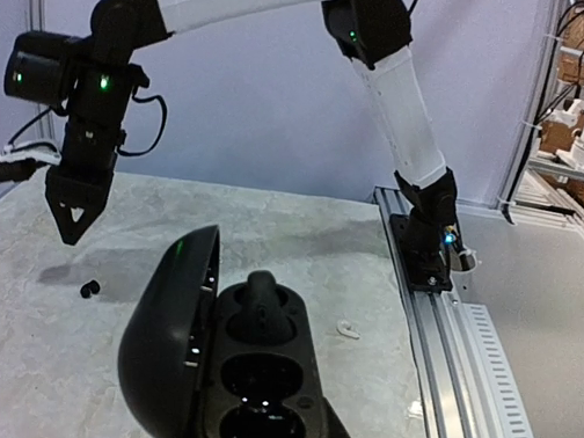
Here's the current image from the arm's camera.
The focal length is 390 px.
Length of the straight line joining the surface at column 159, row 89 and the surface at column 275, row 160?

0.271 meters

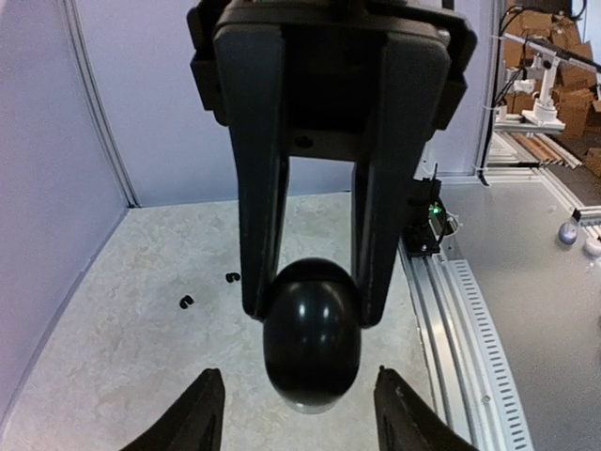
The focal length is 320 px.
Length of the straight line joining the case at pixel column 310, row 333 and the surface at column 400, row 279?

0.518 meters

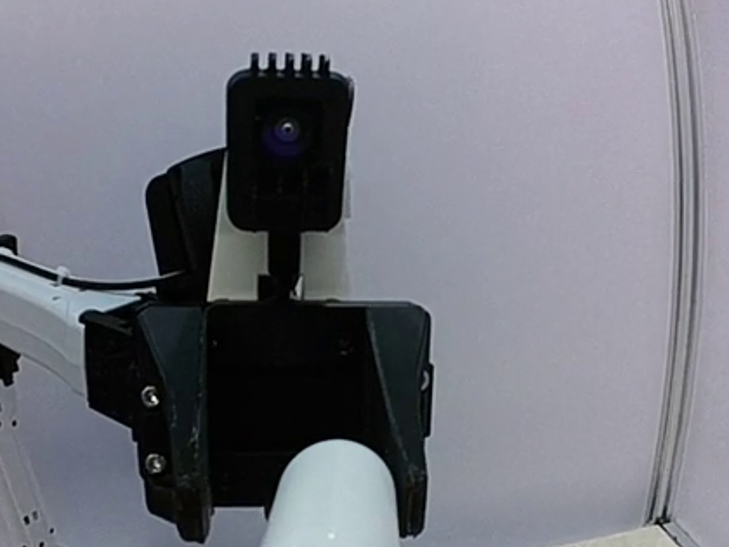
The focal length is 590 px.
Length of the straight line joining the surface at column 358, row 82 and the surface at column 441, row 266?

0.227 meters

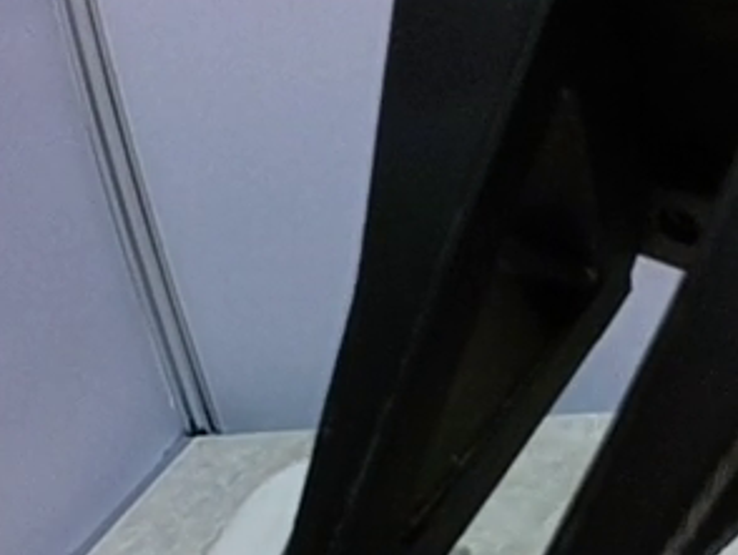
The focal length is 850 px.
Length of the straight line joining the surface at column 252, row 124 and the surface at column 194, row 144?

0.070 meters

